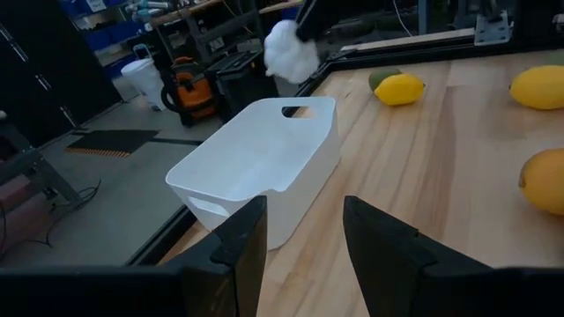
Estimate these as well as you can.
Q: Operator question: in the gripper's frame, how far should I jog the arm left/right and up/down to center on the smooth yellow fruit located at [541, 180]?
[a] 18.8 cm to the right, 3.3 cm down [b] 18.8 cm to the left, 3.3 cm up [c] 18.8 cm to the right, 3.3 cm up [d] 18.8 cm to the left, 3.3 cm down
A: a
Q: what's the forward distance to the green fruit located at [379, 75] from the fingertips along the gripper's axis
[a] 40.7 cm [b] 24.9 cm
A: a
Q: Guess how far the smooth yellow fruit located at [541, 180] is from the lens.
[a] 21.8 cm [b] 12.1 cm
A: a
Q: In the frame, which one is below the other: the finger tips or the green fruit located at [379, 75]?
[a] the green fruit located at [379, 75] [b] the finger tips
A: b
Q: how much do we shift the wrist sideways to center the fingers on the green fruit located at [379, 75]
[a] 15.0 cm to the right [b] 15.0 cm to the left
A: a
